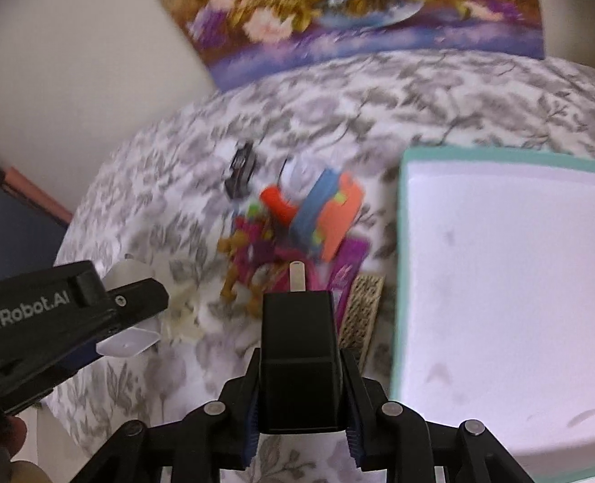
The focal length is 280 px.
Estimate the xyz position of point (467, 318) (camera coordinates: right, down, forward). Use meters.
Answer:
(0.110, 0.046, 0.150)

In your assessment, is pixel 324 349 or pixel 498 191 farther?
pixel 498 191

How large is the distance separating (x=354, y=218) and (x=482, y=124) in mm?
174

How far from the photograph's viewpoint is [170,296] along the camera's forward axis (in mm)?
268

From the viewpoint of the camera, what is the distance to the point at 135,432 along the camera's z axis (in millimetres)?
55

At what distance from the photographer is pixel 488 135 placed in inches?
8.27

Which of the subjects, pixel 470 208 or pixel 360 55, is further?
pixel 360 55

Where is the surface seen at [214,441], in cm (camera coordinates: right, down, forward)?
(-2.3, 5.4, 5.9)

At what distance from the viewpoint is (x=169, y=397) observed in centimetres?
21.0

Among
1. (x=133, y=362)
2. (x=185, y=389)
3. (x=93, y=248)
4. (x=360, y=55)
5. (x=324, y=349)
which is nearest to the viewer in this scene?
(x=324, y=349)

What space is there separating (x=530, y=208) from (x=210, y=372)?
0.30 metres

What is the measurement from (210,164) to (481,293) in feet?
1.08

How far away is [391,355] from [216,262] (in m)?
0.18

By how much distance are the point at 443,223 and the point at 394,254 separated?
0.05 metres

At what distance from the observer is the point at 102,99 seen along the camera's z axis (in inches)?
22.20

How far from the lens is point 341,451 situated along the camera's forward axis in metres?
0.14

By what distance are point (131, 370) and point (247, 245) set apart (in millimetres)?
209

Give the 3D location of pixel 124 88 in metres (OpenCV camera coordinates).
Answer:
(-0.437, -0.415, 0.539)

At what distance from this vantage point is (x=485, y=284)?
155 mm

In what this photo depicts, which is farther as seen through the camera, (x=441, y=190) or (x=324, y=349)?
(x=441, y=190)

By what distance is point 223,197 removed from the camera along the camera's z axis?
0.31 meters

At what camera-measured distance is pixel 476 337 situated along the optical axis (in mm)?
142

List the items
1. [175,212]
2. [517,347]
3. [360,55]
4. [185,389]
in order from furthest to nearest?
[360,55]
[175,212]
[185,389]
[517,347]
